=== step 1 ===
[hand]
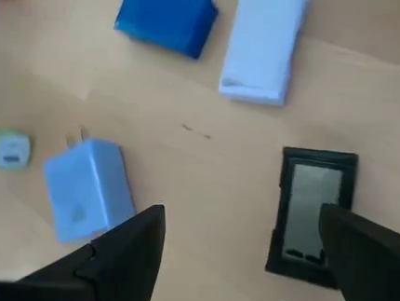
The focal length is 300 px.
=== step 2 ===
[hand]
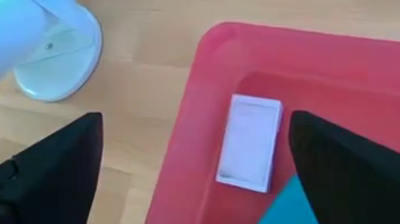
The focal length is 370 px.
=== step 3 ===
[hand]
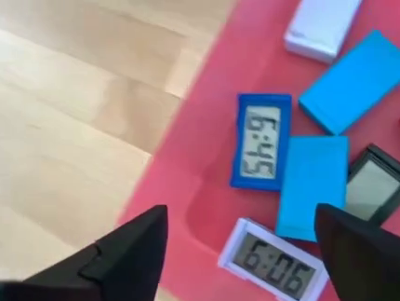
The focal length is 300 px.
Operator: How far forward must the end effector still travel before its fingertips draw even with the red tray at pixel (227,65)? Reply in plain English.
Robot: About 13.8 cm, forward only.
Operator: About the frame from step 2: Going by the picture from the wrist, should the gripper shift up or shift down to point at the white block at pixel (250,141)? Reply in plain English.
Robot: The answer is down.
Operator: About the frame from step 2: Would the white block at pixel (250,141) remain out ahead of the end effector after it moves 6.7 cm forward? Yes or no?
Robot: Yes.
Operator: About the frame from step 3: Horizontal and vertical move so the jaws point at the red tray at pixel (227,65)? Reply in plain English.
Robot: Move 0.3 cm left and 4.7 cm up.
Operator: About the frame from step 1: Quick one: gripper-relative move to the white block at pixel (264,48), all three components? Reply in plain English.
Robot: The fingertips need to go 1.4 cm right, 5.8 cm up and 7.3 cm forward.
